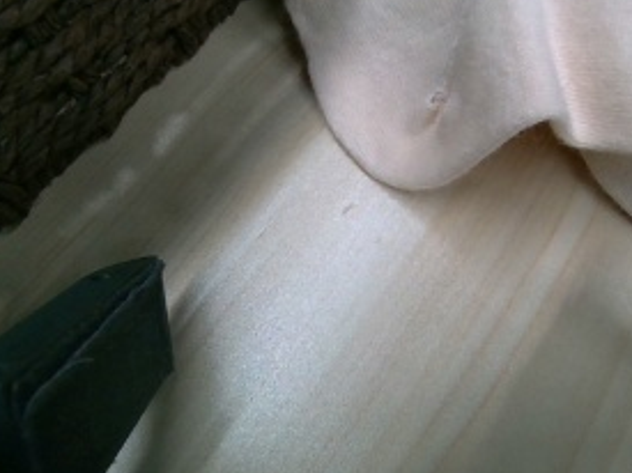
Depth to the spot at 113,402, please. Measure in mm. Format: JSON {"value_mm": 71}
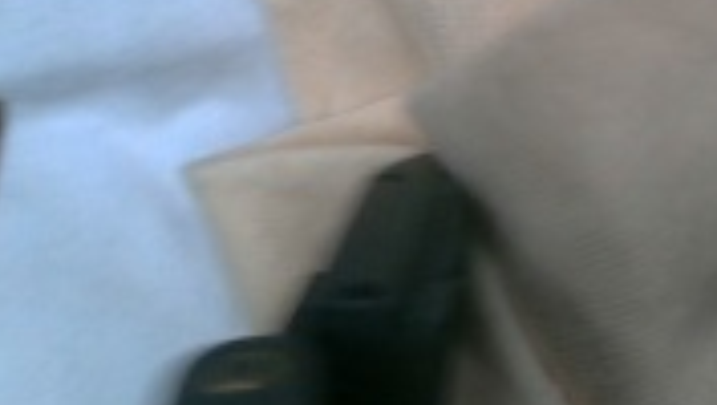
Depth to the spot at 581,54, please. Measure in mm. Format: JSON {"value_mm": 82}
